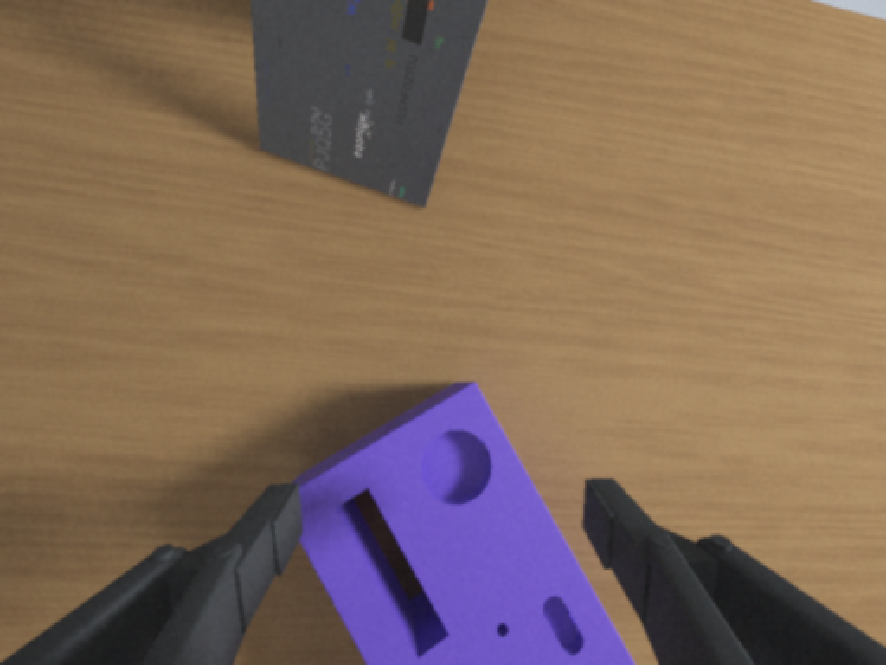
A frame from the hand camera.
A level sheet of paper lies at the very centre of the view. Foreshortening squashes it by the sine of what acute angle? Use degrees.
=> 78
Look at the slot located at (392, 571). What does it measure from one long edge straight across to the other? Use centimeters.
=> 1.6
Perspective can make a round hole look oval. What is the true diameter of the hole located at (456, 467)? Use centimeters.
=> 3.3
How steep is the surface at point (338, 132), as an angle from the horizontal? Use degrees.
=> 58
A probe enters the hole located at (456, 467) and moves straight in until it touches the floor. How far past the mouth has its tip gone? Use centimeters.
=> 0.9
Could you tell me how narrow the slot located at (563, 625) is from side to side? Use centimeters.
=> 1.1
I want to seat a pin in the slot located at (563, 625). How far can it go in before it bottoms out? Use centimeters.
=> 0.7
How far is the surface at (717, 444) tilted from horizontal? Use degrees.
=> 0
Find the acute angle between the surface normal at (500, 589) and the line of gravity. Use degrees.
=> 0
